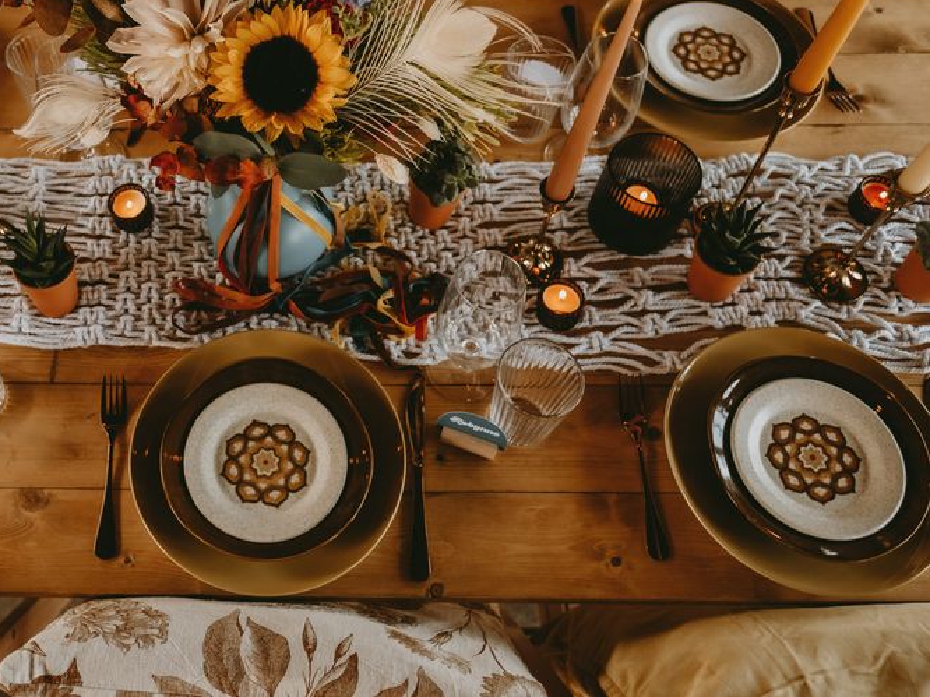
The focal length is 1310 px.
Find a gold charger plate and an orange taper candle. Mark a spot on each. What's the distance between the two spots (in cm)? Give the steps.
Gold charger plate: at (289, 566), depth ≈ 143.6 cm
Orange taper candle: at (594, 102), depth ≈ 143.5 cm
Difference in the image plane ≈ 60.9 cm
Depth difference = 143.6 - 143.5 = 0.1 cm
Distance = √(difference in the image plane² + depth difference²) = √(60.9² + 0.1²) = 60.9 cm
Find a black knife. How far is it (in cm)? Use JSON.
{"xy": [416, 475], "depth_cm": 150.8}
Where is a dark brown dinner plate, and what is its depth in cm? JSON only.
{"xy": [274, 377], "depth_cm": 153.3}
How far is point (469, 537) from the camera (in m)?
1.49
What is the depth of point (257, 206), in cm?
151.2
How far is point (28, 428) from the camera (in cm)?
154.0
